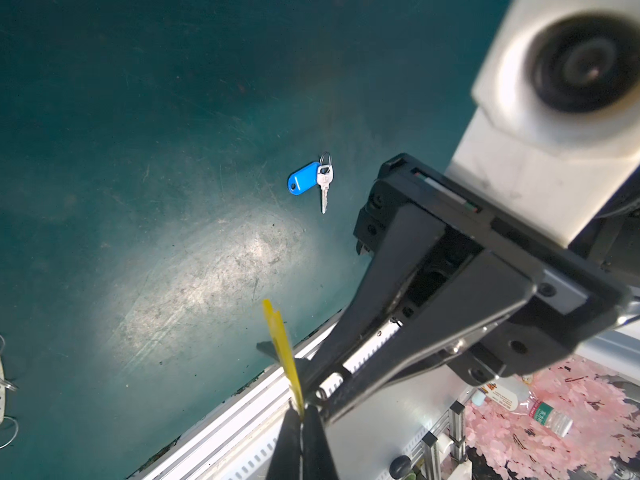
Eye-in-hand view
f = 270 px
From the lens, the surface at x=481, y=281 is about 10 centimeters away.
The surface at x=278, y=372 lies at roughly 35 centimeters from the camera.
Of the surface at x=510, y=464 and the surface at x=400, y=451, the more distant from the viewpoint is the surface at x=510, y=464.
The image puts the surface at x=330, y=306 at a depth of 38 centimeters.
